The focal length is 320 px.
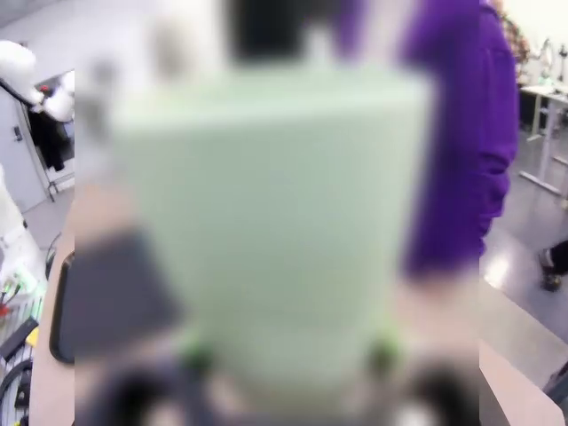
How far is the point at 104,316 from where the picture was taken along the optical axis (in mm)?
448

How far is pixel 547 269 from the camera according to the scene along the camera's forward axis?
1.48m

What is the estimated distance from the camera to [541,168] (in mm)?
2507

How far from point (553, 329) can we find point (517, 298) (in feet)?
0.98

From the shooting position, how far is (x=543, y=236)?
184.6cm

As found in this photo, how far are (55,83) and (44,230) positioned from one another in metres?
1.82

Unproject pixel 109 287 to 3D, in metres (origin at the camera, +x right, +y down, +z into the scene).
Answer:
(-0.323, 0.120, 0.511)

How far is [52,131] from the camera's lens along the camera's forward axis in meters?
2.93

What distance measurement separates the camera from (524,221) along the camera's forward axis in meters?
2.04

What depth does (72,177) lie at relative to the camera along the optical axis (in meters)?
3.31

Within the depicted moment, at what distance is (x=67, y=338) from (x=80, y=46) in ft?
13.22

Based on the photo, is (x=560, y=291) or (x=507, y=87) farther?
(x=560, y=291)

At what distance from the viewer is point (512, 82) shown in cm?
41.3

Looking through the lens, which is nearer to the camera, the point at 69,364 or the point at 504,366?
the point at 504,366

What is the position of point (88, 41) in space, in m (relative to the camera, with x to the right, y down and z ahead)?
(-2.435, -2.174, 2.940)

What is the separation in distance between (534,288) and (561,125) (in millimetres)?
3731

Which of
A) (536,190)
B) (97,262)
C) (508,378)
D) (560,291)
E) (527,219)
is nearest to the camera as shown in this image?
(508,378)

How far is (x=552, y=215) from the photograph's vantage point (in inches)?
79.95

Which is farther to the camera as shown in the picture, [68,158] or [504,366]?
[68,158]

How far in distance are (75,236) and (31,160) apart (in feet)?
11.84

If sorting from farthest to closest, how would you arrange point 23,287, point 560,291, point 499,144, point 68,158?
point 68,158, point 560,291, point 23,287, point 499,144

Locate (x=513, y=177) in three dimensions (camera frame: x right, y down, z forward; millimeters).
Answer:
(2213, -420, 2627)

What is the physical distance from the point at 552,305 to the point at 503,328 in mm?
400
